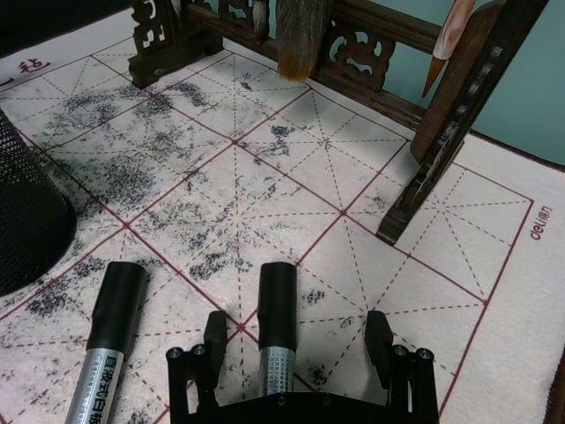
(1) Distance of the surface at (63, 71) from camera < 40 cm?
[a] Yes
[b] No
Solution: a
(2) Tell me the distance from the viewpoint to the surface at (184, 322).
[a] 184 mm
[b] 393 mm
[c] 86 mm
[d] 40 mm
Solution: a
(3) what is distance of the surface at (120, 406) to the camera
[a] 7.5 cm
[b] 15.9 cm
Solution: b
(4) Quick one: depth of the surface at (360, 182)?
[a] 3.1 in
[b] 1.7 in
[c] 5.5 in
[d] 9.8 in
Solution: d
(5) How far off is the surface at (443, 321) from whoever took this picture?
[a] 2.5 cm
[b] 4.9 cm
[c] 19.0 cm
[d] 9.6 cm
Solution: c
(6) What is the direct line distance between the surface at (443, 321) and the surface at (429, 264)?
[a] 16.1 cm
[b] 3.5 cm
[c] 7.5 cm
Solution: b
